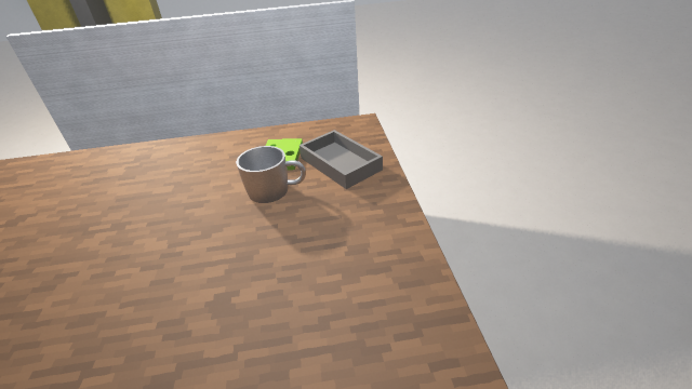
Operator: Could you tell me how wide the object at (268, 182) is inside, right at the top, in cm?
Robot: 8.6
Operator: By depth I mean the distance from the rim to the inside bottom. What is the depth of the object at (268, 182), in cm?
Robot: 7.6
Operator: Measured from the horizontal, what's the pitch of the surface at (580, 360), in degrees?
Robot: 0
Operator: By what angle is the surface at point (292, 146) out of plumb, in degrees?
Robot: 88
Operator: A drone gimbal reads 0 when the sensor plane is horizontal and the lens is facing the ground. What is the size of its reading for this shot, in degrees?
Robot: 53
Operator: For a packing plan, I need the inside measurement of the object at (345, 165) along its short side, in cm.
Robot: 8.7
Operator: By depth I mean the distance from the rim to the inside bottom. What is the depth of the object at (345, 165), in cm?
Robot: 2.8
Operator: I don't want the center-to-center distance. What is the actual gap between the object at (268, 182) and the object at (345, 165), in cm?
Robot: 5.5
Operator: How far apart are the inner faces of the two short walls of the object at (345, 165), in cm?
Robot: 15.1
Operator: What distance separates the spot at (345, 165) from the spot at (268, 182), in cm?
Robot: 18.5
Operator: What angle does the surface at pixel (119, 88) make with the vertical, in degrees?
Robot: 0
